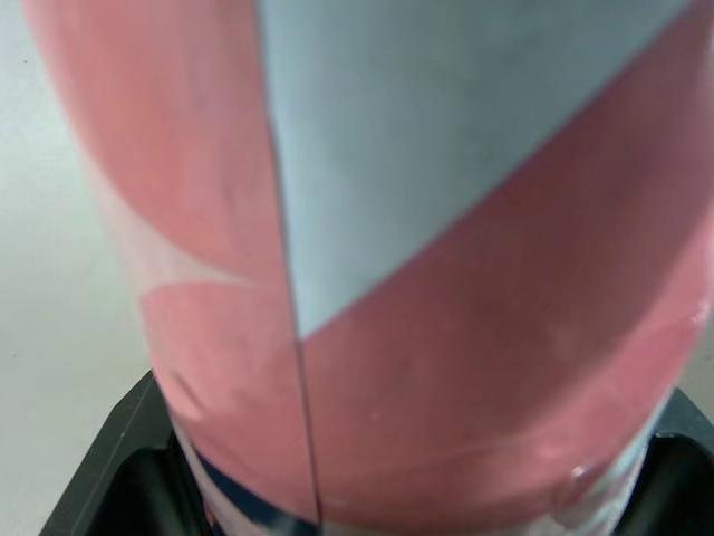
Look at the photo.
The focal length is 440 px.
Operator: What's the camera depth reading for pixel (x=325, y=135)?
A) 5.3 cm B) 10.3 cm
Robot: B) 10.3 cm
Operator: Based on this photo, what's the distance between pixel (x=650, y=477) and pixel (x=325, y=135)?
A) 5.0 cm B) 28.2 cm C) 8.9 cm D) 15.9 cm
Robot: C) 8.9 cm
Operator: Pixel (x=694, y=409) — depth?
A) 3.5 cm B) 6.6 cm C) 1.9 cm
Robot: B) 6.6 cm
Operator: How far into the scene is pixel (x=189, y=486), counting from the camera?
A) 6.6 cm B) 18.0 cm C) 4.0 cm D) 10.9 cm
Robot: A) 6.6 cm
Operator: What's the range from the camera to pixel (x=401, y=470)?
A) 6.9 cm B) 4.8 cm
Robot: A) 6.9 cm
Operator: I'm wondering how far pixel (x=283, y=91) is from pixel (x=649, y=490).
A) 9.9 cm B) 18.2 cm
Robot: A) 9.9 cm
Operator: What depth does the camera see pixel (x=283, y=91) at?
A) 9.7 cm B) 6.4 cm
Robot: A) 9.7 cm
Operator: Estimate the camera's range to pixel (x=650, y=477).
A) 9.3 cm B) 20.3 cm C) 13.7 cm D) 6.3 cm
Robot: D) 6.3 cm
